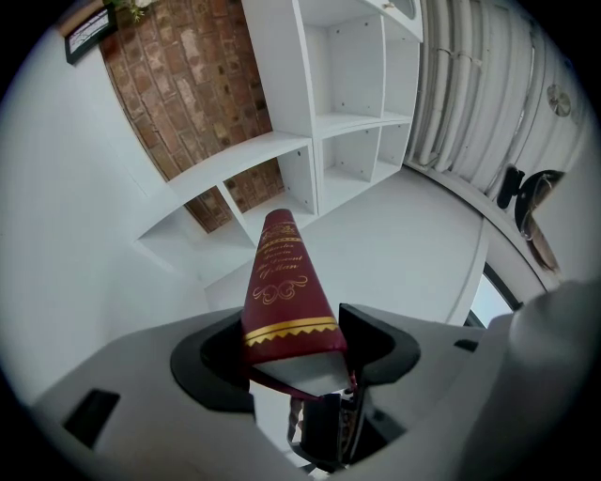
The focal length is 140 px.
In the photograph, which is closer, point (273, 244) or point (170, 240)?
point (273, 244)

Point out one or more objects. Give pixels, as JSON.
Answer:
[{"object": "white cubby shelf", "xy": [349, 102]}]

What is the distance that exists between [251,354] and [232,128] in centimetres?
62.3

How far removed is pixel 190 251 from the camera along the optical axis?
0.450 m

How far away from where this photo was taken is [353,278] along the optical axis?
0.684 metres

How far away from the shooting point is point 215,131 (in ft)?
1.267

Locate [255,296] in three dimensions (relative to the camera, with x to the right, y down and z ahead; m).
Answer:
(-0.031, 0.040, 0.095)

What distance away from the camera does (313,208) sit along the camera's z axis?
49.1cm

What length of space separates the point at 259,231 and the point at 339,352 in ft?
1.565

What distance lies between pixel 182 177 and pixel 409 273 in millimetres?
1040

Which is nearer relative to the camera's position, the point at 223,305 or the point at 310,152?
the point at 310,152

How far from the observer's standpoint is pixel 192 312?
304 millimetres

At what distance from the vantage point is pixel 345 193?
563 mm

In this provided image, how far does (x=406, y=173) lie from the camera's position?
1.154 m

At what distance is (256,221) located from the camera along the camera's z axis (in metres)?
0.538

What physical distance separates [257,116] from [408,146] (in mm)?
1419

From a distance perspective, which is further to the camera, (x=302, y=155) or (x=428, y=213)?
(x=428, y=213)

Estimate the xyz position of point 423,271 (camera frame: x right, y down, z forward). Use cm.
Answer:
(67.5, 16.9, 62.6)
